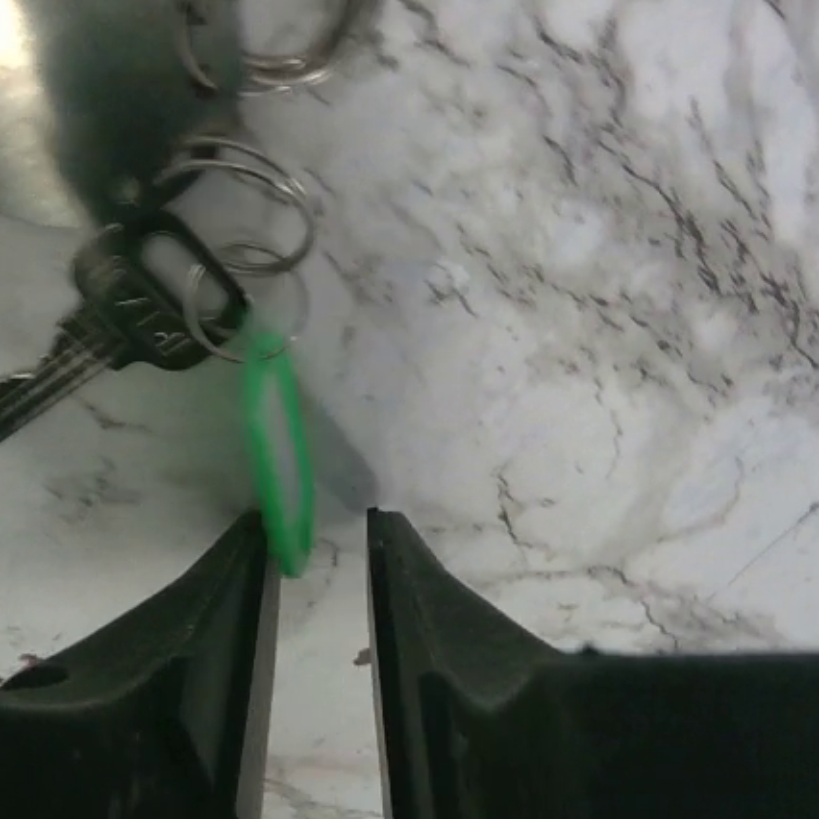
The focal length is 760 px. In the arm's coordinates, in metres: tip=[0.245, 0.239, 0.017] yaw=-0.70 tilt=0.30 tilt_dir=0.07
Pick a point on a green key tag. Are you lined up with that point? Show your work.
Green key tag: at (277, 443)
Going straight down, the gripper lands at: (318, 521)
Gap right in the image ≈ -0.006 m
Gap up in the image ≈ 0.025 m
Image right, in the arm's axes = (cos(yaw), sin(yaw)) = (cos(-0.70), sin(-0.70)) = (0.765, -0.644)
Image up, in the arm's axes = (-sin(yaw), cos(yaw)) = (0.644, 0.765)
Move = gap right × image right + gap up × image up = -0.006 × (0.765, -0.644) + 0.025 × (0.644, 0.765) = (0.012, 0.023) m
New position = tip + move = (0.245, 0.239) + (0.012, 0.023) = (0.257, 0.262) m
Length of the move = √(0.012² + 0.023²) = 0.026 m
Lined up (within 0.02 m)? 0.026 ≥ 0.02, so no
